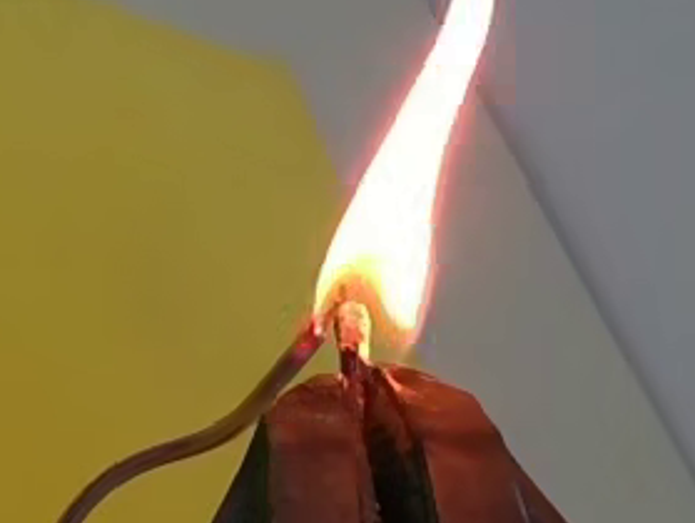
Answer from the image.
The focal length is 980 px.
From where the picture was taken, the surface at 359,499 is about 7.2 centimeters away.
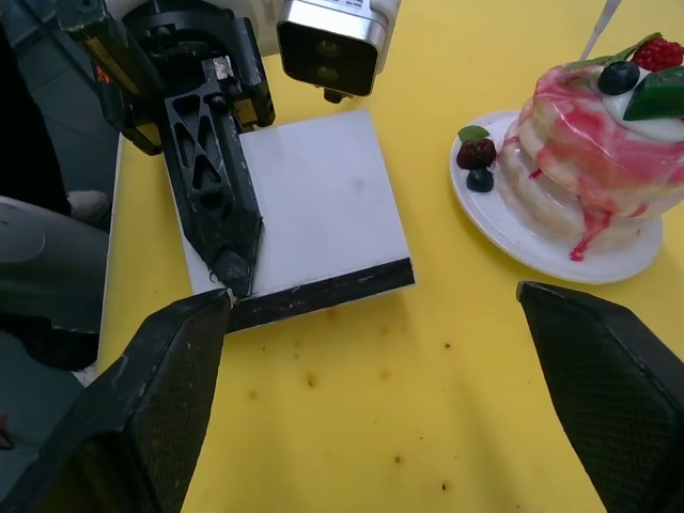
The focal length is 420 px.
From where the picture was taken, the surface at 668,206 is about 18.1 centimeters away.
